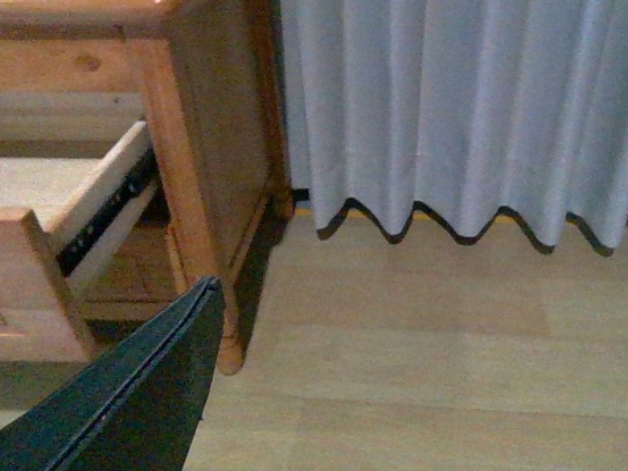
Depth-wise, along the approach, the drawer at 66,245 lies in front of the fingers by 24.9 centimeters.
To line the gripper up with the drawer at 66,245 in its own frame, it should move 26.2 centimeters to the left and 17.9 centimeters down.
